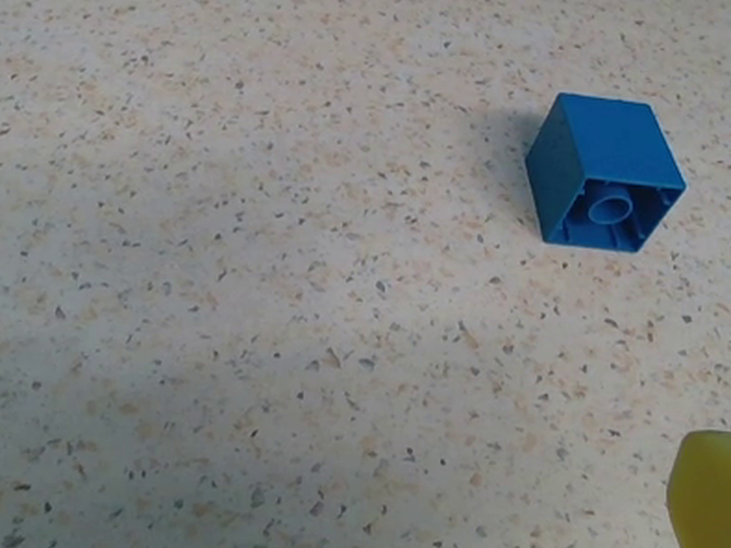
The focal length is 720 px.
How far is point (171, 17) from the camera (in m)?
0.29
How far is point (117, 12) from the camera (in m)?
0.29
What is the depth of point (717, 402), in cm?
20.0
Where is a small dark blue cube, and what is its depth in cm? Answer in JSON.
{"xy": [606, 176], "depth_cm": 20.9}
